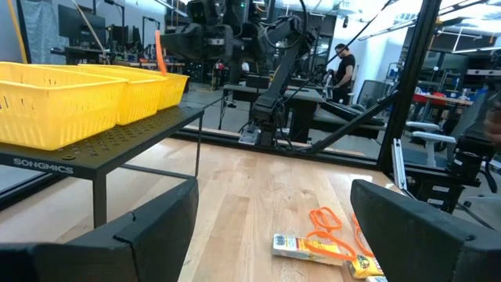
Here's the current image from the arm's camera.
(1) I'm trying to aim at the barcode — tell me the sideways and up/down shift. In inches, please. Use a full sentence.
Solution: Along its own axes, the gripper should go toward the barcode by 1.1 in right and 7.7 in down.
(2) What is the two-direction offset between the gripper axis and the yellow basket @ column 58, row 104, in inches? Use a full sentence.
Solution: To face the yellow basket @ column 58, row 104 head-on, the hand should translate 6.5 in left and 0.6 in up.
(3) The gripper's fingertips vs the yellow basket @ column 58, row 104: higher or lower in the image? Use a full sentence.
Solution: The gripper's fingertips are lower in the image.
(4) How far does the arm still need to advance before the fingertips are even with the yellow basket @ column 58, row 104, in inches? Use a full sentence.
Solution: The forward offset of the yellow basket @ column 58, row 104 from the gripper's fingertips along the gripper's pointing direction is 4.0 in.
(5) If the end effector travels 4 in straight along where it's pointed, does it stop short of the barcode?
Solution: yes
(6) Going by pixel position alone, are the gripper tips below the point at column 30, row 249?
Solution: No.
